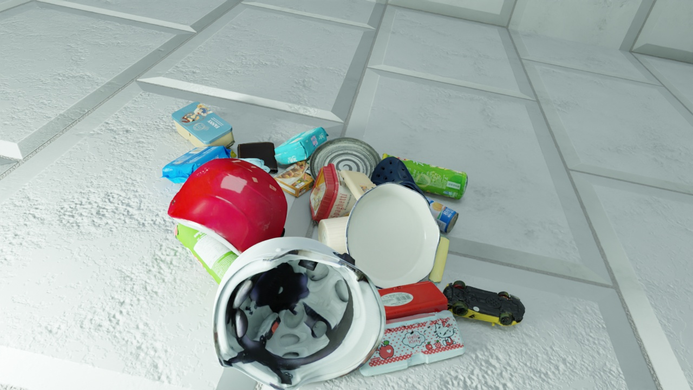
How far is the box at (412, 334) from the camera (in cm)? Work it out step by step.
Edges: (359, 369), (464, 347)
Actual span across the view ≈ 18.5 cm
Apparent span = √((464 − 359)² + (369 − 347)²) = 107 px
Focal length ≈ 500 px
Depth = focal length × actual span / apparent span = 500 × 18.5 / 107 = 86.4 cm
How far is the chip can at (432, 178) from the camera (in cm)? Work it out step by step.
Edges: (396, 157), (466, 174)
Actual span across the view ≈ 17.9 cm
Apparent span = √((466 − 396)² + (174 − 157)²) = 72 px
Depth = focal length × actual span / apparent span = 500 × 17.9 / 72 = 124.3 cm
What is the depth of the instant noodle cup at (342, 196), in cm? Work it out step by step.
Edges: (313, 186), (375, 186)
Actual span across the view ≈ 13.7 cm
Apparent span = 375 − 313 = 62 px
Depth = focal length × actual span / apparent span = 500 × 13.7 / 62 = 110.5 cm
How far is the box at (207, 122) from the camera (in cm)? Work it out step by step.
Edges: (178, 109), (228, 147)
Actual span across the view ≈ 16.0 cm
Apparent span = √((228 − 178)² + (147 − 109)²) = 63 px
Depth = focal length × actual span / apparent span = 500 × 16.0 / 63 = 127.0 cm
